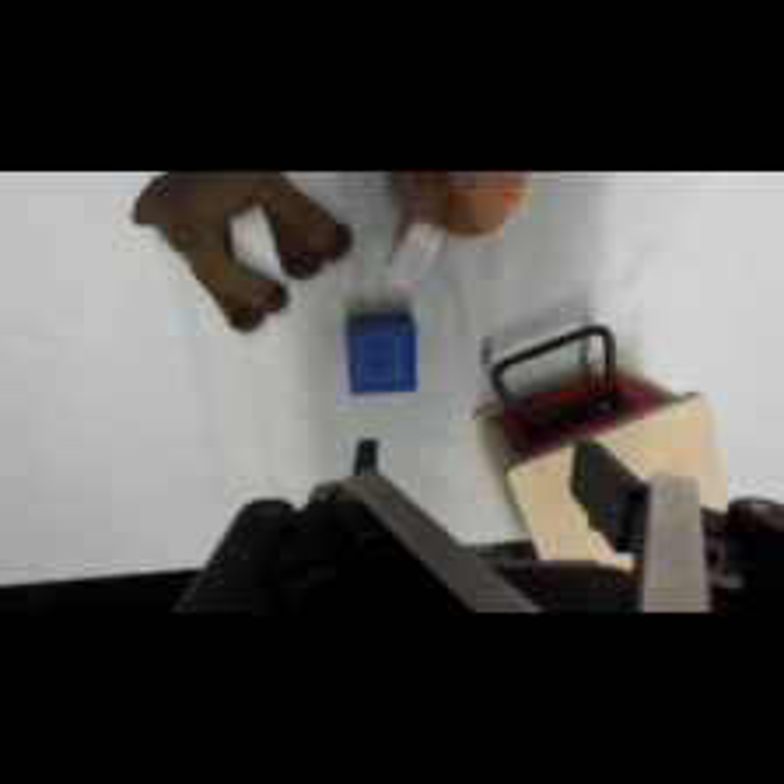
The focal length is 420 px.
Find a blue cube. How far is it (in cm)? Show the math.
Location: (383, 351)
Opposite edges: (348, 353), (414, 353)
Size in pixels = 414 - 348 = 66 px
Real size ≈ 5.4 cm
Depth = focal length * real size / size in pixels = 420 * 5.4 / 66 = 34.4 cm
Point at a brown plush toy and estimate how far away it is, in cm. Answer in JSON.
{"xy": [211, 229], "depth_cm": 30.6}
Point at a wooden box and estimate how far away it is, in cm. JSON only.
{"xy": [677, 442], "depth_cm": 32.3}
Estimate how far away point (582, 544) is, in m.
0.356
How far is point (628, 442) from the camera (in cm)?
32.0
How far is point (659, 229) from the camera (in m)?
0.367
